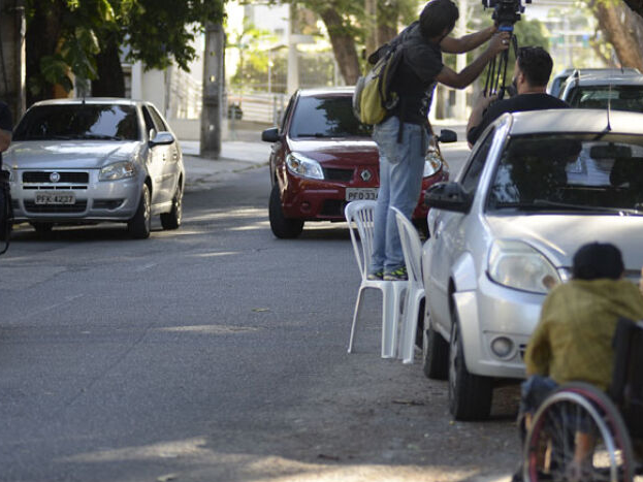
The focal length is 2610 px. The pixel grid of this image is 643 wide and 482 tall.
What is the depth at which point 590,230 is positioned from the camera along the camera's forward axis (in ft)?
40.5

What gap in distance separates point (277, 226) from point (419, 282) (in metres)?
14.3

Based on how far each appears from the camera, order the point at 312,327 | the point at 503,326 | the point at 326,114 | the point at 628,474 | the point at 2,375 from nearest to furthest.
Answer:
the point at 628,474 → the point at 503,326 → the point at 2,375 → the point at 312,327 → the point at 326,114

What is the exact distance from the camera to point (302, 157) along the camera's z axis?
29.5 meters

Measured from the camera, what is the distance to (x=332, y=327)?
18577mm

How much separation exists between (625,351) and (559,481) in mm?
546

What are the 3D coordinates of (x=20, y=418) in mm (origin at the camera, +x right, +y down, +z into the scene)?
(-1497, 882, 12976)

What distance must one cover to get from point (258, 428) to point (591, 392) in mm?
4193

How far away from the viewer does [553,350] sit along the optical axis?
366 inches

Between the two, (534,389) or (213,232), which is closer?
(534,389)

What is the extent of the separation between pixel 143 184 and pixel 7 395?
1665 cm

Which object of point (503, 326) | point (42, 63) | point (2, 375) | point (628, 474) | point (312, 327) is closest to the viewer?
point (628, 474)

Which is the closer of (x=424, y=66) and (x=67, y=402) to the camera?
(x=67, y=402)

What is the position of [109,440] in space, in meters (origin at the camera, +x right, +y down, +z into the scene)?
(-0.98, 0.92, 12.11)

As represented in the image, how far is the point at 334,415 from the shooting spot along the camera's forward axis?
13171 mm

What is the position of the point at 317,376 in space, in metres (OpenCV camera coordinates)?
(-0.02, 0.78, 15.17)

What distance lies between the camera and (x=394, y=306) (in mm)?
16015

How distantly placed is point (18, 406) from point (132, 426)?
110 centimetres

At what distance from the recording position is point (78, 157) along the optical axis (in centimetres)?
3033

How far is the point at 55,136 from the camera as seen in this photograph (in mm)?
32130

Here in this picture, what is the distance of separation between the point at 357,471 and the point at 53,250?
18004mm

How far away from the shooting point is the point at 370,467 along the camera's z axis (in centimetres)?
1125

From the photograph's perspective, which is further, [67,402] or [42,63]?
[42,63]
